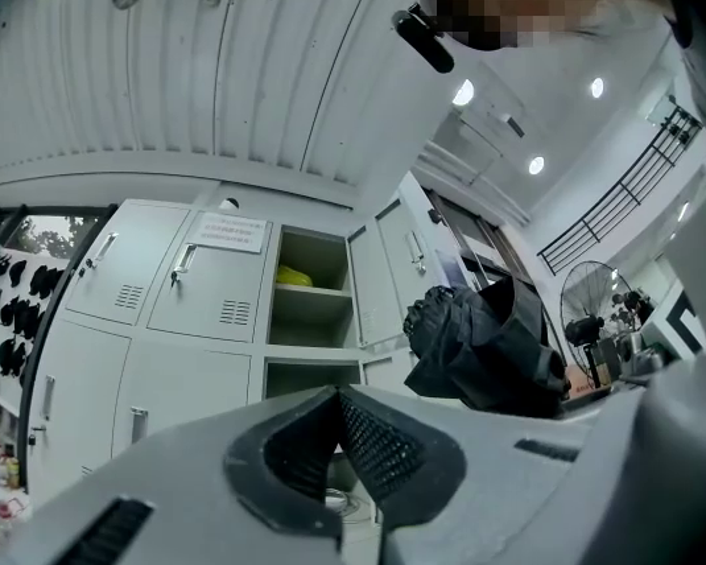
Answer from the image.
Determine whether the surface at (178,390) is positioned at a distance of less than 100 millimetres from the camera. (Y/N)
N

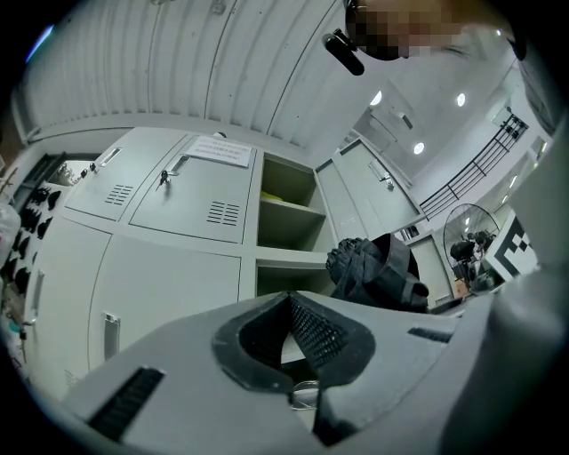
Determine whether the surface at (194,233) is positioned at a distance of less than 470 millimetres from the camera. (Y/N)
Y

